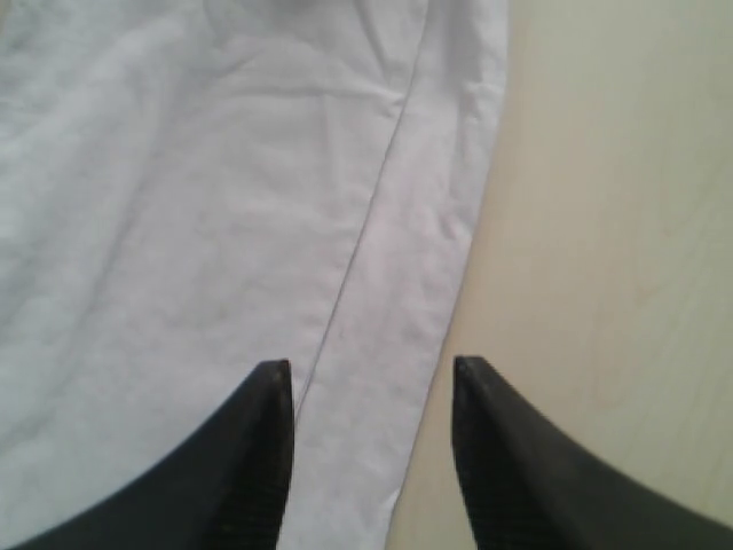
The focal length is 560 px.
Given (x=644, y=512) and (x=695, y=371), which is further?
(x=695, y=371)

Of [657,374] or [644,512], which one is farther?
[657,374]

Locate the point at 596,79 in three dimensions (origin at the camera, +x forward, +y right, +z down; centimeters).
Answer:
(22.2, 9.0, -6.6)

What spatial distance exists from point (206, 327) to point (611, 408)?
168mm

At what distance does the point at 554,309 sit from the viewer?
219 mm

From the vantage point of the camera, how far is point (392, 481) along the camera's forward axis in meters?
0.23

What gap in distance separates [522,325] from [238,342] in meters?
0.12

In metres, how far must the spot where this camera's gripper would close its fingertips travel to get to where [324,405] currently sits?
0.12

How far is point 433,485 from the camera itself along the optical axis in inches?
8.83

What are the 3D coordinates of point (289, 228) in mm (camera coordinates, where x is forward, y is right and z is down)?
(248, -33, -9)

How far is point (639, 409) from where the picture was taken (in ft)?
0.68

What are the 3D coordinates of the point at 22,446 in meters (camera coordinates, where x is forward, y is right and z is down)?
(0.270, -0.162, 0.093)

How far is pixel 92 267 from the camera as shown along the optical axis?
0.26m

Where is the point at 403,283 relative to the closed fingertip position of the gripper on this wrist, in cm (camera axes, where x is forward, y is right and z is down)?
(11.4, 1.5, -1.8)

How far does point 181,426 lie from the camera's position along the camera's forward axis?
0.809ft

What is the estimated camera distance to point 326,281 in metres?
0.24

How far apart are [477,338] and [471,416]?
12.8 cm

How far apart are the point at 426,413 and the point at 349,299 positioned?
56 mm

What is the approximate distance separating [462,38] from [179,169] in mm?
139

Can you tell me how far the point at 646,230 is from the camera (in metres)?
0.21

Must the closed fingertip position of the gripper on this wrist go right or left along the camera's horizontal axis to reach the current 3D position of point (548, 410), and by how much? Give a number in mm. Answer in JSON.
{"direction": "right", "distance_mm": 68}

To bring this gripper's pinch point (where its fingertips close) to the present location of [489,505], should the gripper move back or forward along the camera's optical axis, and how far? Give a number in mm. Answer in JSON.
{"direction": "back", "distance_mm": 28}

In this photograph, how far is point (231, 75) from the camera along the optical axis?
260 millimetres

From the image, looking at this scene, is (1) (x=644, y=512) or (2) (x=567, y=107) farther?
(2) (x=567, y=107)

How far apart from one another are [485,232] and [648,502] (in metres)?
0.17
